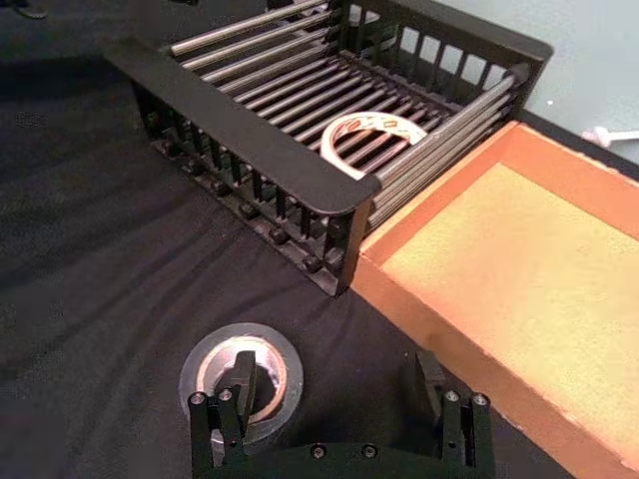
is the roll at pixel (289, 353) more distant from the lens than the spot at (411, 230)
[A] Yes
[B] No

B

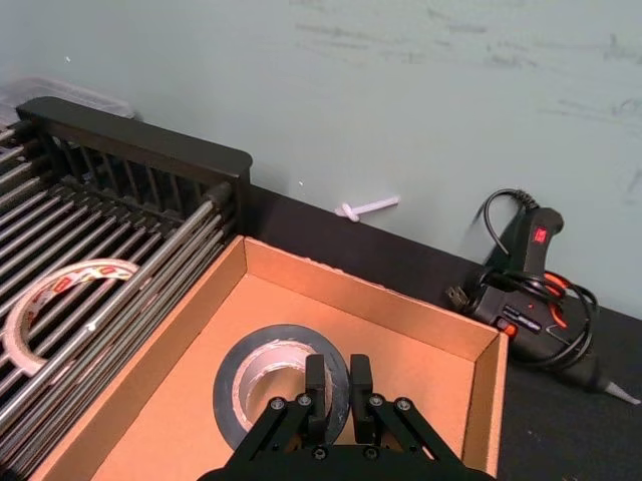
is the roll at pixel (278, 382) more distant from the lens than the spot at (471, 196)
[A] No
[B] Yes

A

